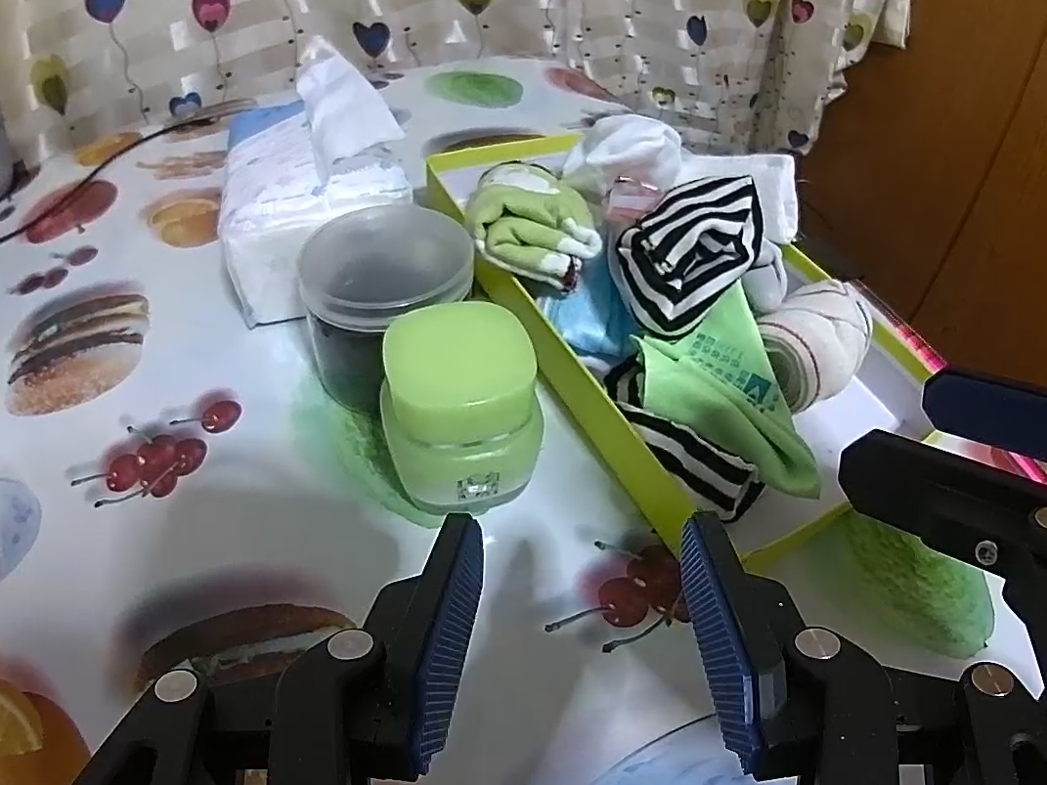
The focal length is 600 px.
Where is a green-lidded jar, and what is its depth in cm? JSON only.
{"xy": [463, 404], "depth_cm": 17.3}
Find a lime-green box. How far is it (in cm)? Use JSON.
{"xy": [581, 384], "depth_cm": 23.0}
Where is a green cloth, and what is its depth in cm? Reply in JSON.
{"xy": [727, 394], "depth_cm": 21.3}
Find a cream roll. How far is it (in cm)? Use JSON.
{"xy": [820, 335], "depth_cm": 23.5}
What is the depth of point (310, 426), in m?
0.229
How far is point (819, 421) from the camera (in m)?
0.266
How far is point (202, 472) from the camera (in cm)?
20.4
